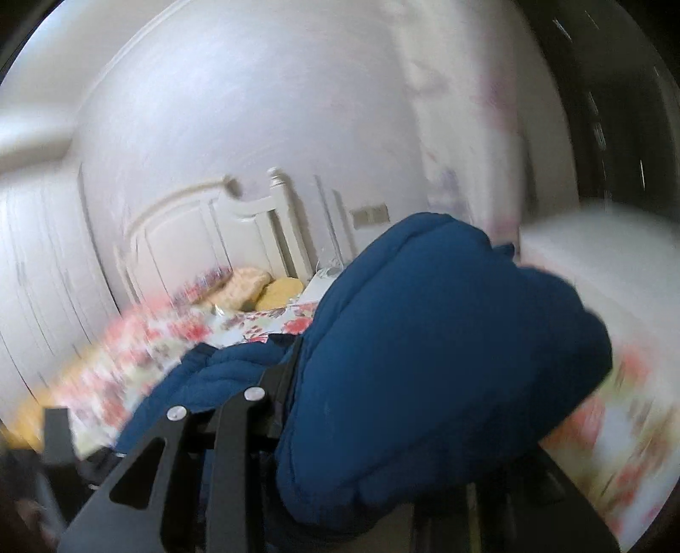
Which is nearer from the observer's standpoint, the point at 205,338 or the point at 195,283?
the point at 205,338

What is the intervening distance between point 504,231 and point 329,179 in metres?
0.881

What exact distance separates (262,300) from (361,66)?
120.1cm

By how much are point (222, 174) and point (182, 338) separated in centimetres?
95.4

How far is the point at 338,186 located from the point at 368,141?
255mm

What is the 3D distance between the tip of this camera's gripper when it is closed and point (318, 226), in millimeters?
1174

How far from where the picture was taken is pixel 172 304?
1.065 m

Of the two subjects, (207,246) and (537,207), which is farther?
(207,246)

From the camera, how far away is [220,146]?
45.88 inches

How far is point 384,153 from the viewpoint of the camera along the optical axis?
1.090m

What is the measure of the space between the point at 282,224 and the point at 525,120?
1.103 m

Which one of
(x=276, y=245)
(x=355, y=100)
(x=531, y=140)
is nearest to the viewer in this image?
(x=531, y=140)

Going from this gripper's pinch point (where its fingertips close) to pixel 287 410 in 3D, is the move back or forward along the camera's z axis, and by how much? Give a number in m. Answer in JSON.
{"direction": "back", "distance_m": 0.057}

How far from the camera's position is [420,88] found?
741 mm

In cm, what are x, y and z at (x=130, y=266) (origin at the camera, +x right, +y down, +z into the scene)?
(-156.4, -9.2, 150.1)

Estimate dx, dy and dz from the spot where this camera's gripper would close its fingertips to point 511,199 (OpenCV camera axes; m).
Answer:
(0.353, -0.201, 0.309)

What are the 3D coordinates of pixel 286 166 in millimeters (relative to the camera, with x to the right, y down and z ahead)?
(-258, -547, 1171)

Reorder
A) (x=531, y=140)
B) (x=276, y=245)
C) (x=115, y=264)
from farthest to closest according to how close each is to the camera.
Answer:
(x=115, y=264) → (x=276, y=245) → (x=531, y=140)

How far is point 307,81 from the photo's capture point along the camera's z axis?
0.995 m

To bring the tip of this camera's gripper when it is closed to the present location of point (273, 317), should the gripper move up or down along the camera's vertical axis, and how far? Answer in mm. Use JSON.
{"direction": "down", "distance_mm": 48}

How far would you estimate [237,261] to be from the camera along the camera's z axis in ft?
4.444

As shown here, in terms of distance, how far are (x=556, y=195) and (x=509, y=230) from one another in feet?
1.244

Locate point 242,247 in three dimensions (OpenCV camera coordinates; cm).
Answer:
(-51.3, -16.8, 131.5)

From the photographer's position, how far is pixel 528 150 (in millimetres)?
559

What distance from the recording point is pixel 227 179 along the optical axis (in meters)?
1.206

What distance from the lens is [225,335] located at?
54.0cm

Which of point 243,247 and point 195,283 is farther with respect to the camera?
point 243,247
